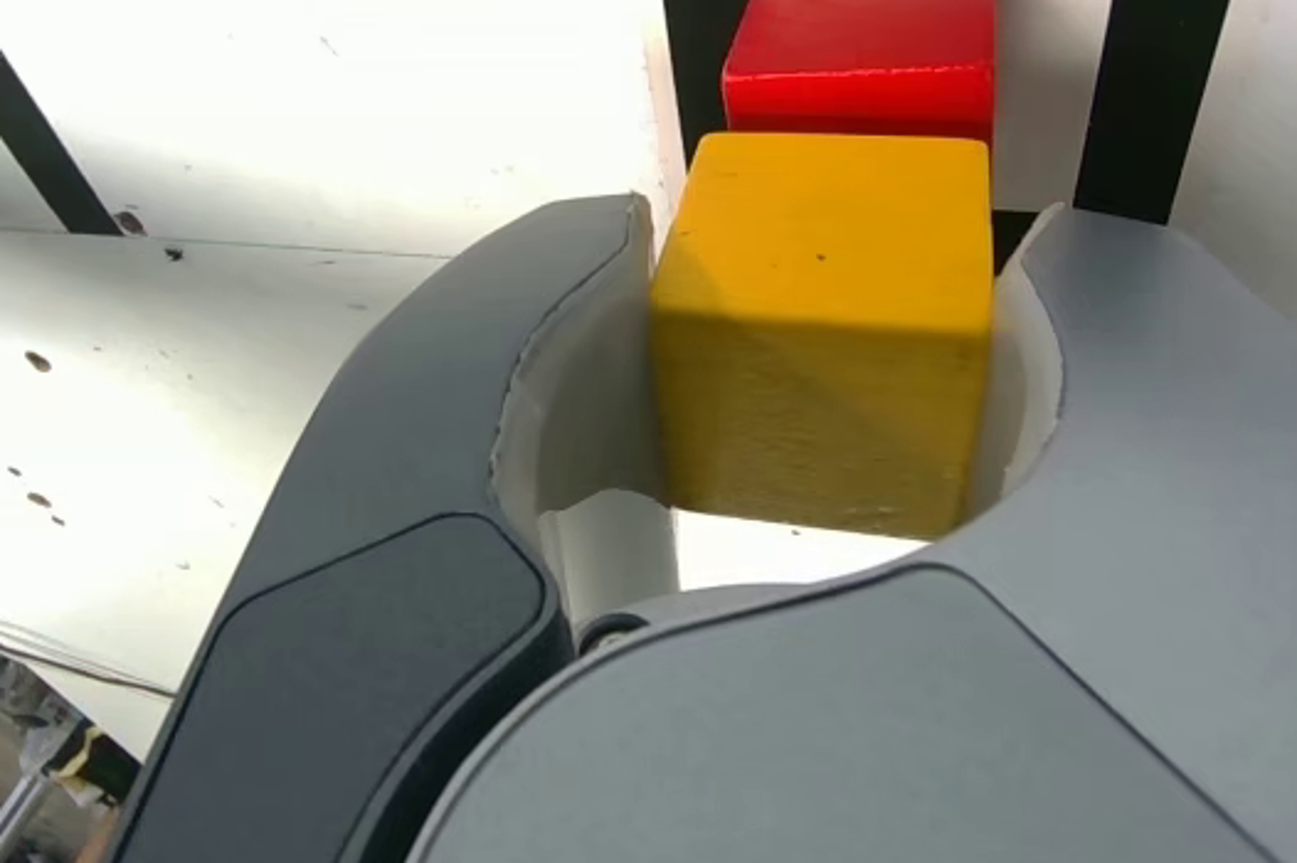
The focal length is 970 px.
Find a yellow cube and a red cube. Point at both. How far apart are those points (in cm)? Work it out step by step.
Yellow cube: at (824, 269), depth ≈ 11.0 cm
Red cube: at (864, 40), depth ≈ 14.4 cm
Offset in the image plane ≈ 3.7 cm
Depth offset = 14.4 - 11.0 = 3.4 cm
Straight-line distance = √(offset in the image plane² + depth offset²) = √(3.7² + 3.4²) = 5.0 cm
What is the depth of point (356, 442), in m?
0.083
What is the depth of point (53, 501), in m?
0.413
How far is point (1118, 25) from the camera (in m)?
0.166
